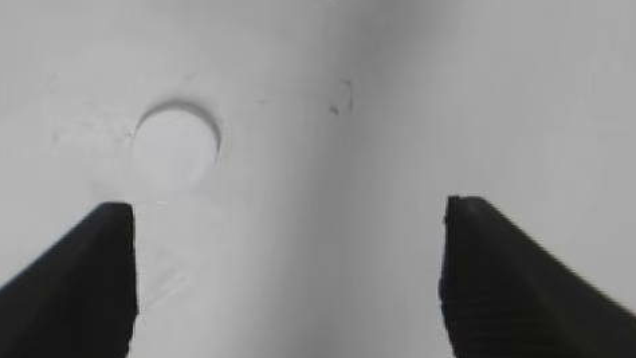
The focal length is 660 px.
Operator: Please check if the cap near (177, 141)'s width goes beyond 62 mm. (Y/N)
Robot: N
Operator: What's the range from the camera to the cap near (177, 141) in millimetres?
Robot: 307
